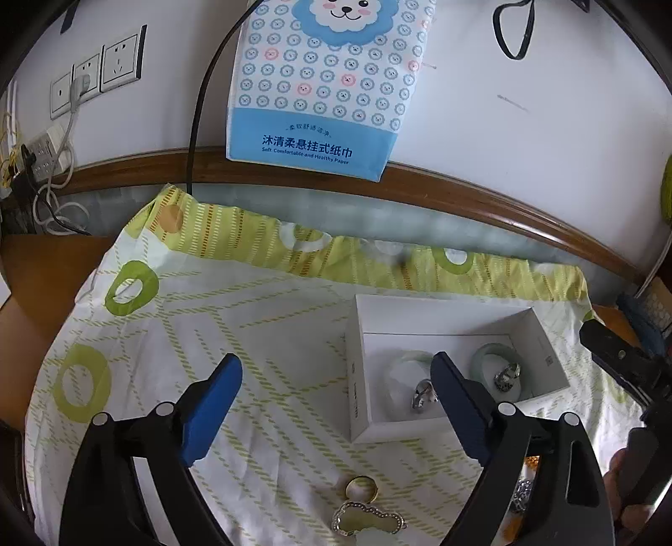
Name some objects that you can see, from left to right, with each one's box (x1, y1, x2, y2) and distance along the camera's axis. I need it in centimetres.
gold ring: [344, 475, 378, 504], 12.2 cm
white cardboard box: [346, 295, 569, 443], 21.0 cm
silver ring: [412, 379, 438, 413], 17.1 cm
silver ring: [494, 363, 521, 393], 17.9 cm

